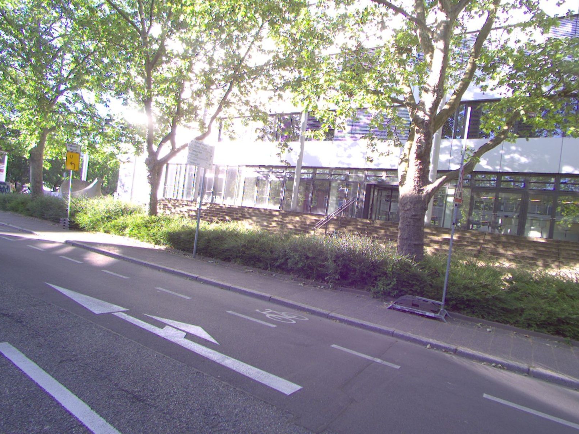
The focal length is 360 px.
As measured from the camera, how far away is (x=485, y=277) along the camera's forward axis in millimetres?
7693

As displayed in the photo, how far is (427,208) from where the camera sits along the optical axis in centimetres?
855

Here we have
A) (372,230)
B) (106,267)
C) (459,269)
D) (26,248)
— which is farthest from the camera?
(372,230)

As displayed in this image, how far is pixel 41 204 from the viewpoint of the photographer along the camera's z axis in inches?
695

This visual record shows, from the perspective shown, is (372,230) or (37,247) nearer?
(37,247)

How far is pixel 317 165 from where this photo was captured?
24.3 m

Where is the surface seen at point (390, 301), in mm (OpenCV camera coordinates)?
(2278, 1842, 7923)

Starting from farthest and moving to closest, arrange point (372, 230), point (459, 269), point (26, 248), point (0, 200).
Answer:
point (0, 200)
point (372, 230)
point (26, 248)
point (459, 269)

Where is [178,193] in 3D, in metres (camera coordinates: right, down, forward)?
(-9.99, -2.02, 32.55)

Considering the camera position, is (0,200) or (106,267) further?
(0,200)

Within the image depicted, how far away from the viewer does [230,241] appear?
36.7 feet

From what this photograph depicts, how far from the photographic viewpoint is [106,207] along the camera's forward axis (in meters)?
15.6

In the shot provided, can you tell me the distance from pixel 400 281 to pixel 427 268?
2.75 ft

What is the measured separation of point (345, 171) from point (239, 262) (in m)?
16.3

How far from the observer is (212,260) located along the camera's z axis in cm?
1119

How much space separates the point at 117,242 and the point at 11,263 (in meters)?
5.36

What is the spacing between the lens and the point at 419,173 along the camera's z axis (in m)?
8.54

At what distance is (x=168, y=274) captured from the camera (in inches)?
359

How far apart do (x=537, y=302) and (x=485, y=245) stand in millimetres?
7572

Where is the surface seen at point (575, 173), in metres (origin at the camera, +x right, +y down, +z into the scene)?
(13.48, -1.98, 16.47)

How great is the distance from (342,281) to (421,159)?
3.43 m

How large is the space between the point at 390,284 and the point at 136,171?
86.5 feet

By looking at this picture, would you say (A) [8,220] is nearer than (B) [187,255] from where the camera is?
No
